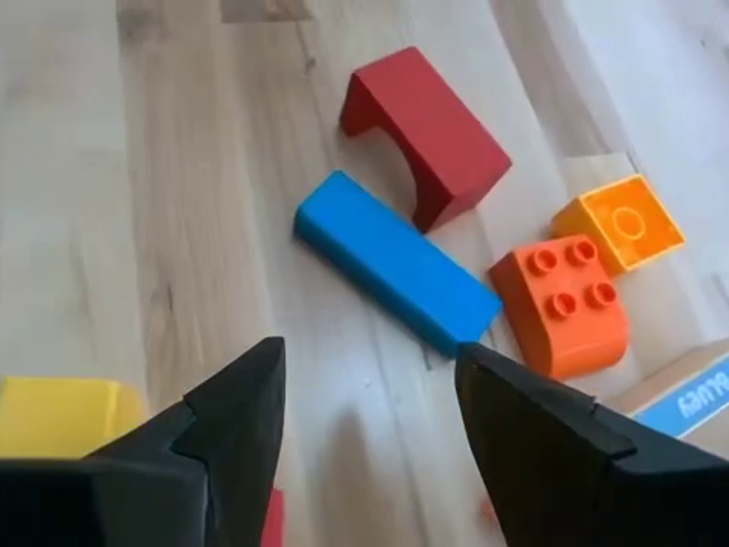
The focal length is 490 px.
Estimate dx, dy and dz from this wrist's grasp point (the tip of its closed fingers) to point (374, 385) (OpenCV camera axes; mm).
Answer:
(1, 18, 58)

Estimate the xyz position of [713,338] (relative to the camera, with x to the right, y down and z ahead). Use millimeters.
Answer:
(137, 26, 204)

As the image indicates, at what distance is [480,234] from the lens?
19.8cm

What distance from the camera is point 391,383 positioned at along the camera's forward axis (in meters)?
0.17

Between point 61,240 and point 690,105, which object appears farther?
point 690,105

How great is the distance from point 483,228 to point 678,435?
0.09 metres

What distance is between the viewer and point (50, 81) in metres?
0.18

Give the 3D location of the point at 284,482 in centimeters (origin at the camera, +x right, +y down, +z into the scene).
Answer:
(-2.5, 6.4, 15.0)

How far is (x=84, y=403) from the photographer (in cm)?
11.9

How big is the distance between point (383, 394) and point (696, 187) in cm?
17.6

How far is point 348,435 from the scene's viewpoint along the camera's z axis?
159mm

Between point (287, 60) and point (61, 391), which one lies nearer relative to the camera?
point (61, 391)

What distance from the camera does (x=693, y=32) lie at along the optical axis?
0.27 m

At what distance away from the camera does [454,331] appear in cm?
16.4

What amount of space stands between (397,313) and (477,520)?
7.1 centimetres

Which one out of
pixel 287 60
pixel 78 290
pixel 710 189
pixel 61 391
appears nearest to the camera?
pixel 61 391

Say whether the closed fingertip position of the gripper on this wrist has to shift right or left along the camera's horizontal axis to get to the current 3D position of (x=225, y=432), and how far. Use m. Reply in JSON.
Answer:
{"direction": "left", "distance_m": 0.021}

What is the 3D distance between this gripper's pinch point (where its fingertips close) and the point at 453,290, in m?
0.07

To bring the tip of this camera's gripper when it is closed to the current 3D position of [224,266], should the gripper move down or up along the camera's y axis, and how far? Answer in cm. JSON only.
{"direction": "up", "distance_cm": 2.2}

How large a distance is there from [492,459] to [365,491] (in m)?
0.08

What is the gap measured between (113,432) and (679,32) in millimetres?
321

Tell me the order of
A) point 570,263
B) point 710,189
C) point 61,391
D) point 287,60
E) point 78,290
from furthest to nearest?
point 710,189
point 287,60
point 570,263
point 78,290
point 61,391

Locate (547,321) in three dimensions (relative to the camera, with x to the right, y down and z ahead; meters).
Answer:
(0.060, 0.016, 0.169)

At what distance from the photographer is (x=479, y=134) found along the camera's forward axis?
0.585 feet

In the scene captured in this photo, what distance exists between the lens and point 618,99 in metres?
0.24

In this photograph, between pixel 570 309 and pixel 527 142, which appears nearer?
pixel 570 309
